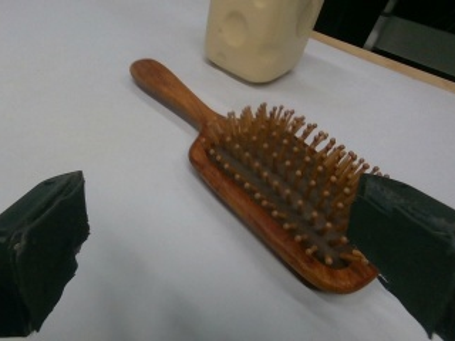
Prompt: Say the depth of the brush handle seen at (155, 78). (in inches)
Response: 10

Prompt: What width must the gripper clear to close on the brush handle seen at (155, 78) in inches?
Response: 1

Prompt: Determine the distance from the brush handle seen at (155, 78) to the wooden hairbrush seen at (283, 178). (in inches)
Response: 5

Prompt: Quick one: depth of the wooden hairbrush seen at (283, 178) in inches?
Response: 7

